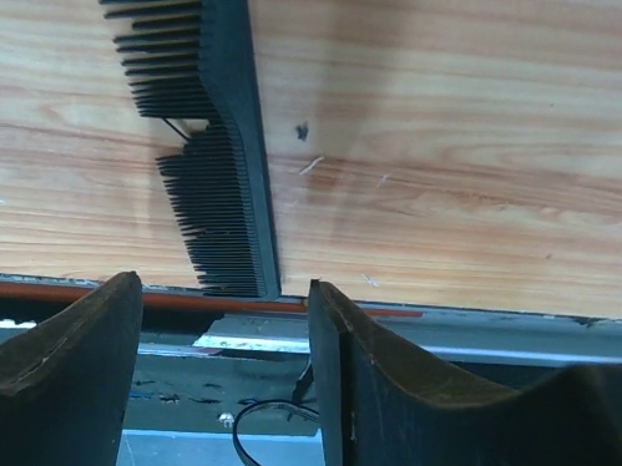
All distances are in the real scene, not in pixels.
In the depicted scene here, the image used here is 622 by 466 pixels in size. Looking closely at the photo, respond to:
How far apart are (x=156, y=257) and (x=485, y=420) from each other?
0.136m

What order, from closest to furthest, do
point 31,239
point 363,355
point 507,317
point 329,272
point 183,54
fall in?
point 363,355
point 183,54
point 31,239
point 329,272
point 507,317

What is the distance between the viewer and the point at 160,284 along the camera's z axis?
184 mm

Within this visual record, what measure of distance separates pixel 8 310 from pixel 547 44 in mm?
197

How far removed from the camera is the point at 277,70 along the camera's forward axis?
11.4 cm

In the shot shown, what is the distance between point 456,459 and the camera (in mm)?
53

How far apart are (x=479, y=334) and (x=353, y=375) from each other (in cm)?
16.1

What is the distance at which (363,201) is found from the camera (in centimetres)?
15.2

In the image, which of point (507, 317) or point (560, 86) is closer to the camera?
point (560, 86)

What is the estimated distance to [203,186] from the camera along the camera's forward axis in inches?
5.55

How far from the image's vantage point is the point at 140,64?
10.9 cm

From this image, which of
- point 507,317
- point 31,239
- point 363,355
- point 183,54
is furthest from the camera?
point 507,317

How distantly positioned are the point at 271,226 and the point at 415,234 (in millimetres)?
44

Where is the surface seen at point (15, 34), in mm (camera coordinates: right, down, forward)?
(-60, -40, 100)

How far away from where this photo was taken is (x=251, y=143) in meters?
0.130

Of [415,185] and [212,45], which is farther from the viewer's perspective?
[415,185]

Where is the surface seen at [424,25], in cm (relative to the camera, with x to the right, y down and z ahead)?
(2.2, -4.1, 10.9)

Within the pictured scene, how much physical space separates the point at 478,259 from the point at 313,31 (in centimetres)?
10.3

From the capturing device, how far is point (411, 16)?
0.351 ft

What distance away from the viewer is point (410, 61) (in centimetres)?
11.6

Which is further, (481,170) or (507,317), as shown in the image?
(507,317)

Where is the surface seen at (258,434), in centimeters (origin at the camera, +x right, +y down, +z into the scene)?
(-3.1, 11.6, 30.8)

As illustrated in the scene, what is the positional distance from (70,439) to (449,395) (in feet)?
0.195
